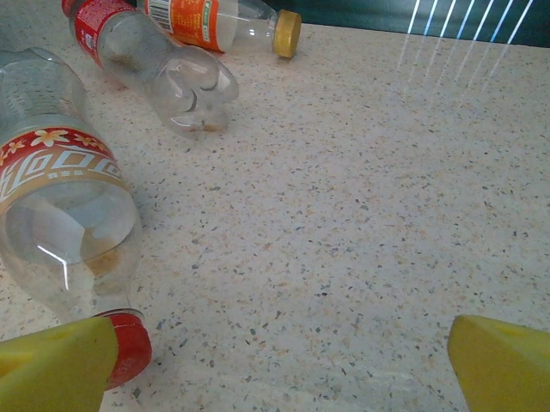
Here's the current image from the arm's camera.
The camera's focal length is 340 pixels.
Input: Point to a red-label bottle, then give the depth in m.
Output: column 155, row 60, 0.24 metres
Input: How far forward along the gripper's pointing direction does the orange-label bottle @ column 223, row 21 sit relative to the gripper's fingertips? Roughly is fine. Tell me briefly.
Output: Close to 0.30 metres.
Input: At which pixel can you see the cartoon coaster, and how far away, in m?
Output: I can't see the cartoon coaster here.
